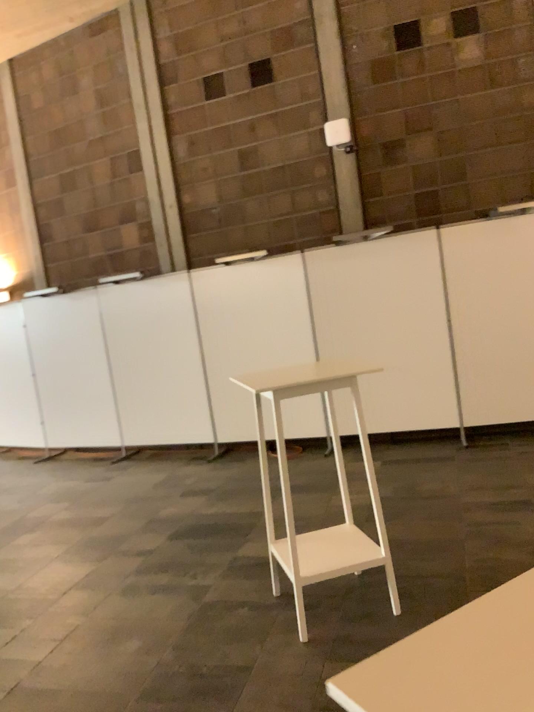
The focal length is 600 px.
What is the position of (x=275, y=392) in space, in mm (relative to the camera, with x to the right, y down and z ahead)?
(46, 210, 2861)

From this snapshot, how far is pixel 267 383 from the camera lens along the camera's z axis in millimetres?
2908

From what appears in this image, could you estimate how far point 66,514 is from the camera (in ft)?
15.9

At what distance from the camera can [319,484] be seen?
4574mm

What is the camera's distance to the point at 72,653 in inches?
112

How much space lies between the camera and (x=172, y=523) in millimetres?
4336

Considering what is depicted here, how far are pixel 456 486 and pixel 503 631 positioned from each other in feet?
12.7

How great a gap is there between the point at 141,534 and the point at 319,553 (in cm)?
177

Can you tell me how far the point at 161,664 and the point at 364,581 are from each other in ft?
3.62

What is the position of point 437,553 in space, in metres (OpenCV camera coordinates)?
(0.95, 1.14, 3.33)

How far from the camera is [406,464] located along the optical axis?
482cm

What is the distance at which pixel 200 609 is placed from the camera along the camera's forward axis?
307 centimetres

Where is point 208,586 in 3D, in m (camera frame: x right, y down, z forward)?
(-0.31, 1.32, 3.30)

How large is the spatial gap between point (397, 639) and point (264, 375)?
4.31 feet

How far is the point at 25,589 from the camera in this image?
3602mm

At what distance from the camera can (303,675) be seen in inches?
96.0
